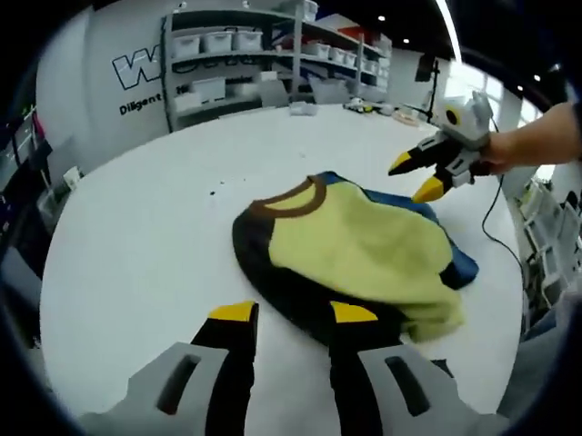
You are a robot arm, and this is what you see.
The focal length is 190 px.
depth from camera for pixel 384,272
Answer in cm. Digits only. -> 18.7
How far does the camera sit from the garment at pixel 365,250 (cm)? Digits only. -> 22.0
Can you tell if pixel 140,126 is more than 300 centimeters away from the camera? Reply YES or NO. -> NO
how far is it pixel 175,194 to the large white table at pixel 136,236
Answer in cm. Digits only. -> 11.3
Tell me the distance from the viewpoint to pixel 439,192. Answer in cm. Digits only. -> 19.6
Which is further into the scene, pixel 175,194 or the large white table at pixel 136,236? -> pixel 175,194
